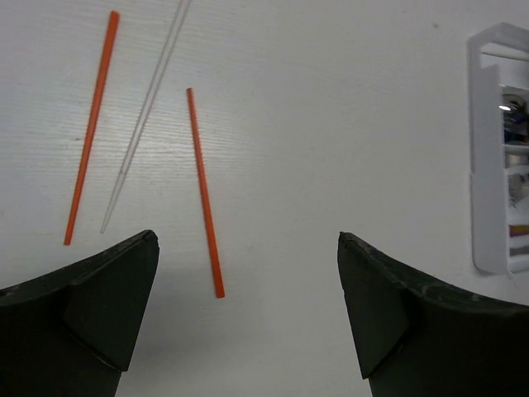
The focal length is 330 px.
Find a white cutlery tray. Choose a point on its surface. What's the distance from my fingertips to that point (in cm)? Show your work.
Where the fingertips would meet: at (246, 238), depth ≈ 14.9 cm
White cutlery tray: at (477, 149), depth ≈ 43.2 cm
Ahead = object depth − fingertip depth = 43.2 − 14.9 = 28.3 cm
Right of the fingertips ≈ 30.0 cm
Down from the fingertips ≈ -8.7 cm
Total distance = √(ahead² + right² + down²) = √(28.3² + 30.0² + (-8.7)²) = 42.1 cm
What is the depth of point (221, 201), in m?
0.30
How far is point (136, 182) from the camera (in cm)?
26.7
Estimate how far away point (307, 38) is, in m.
0.34
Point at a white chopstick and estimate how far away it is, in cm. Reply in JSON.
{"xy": [145, 116], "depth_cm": 27.0}
